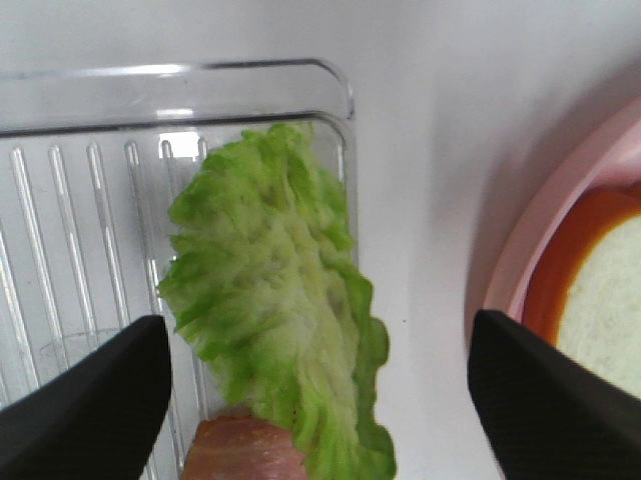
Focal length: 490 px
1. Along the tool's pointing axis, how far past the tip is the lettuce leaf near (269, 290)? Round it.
4 centimeters
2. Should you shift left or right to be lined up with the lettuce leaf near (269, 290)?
Left
